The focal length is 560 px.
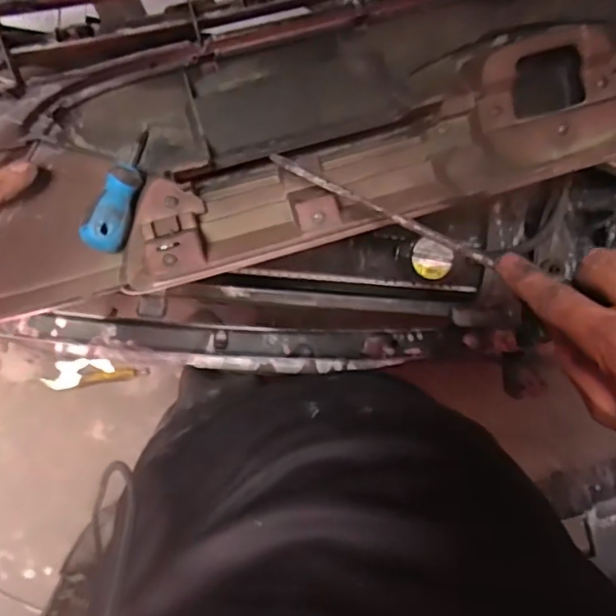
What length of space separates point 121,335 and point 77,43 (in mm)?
393

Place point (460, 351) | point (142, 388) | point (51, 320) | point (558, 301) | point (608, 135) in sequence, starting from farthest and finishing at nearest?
point (142, 388), point (460, 351), point (51, 320), point (608, 135), point (558, 301)

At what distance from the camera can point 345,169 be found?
17.14 inches

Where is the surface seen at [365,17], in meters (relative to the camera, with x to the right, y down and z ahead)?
(0.044, -0.220, 0.422)

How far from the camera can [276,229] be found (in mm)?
412

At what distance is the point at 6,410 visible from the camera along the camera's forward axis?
49.10 inches

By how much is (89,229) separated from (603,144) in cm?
37.9

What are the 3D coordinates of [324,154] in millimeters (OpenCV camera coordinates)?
(13, -120, 435)

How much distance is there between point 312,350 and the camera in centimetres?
73.2

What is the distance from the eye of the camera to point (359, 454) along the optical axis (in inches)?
12.26

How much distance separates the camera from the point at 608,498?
1440 millimetres

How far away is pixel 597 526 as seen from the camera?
4.656ft

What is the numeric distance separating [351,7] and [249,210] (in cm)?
16.7

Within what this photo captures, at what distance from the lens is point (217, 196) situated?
418mm

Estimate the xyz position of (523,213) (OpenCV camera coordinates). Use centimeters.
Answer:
(21.2, -9.3, 54.8)

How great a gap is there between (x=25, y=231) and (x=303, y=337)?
41.1 centimetres

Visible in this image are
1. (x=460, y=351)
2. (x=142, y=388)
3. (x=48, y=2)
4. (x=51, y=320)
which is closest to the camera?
(x=48, y=2)

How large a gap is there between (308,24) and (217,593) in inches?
14.83

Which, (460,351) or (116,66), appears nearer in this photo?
(116,66)

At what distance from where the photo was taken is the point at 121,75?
0.397 metres

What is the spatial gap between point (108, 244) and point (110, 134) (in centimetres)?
8.7

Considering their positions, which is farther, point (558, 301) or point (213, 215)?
point (213, 215)

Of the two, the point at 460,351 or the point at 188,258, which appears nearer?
the point at 188,258
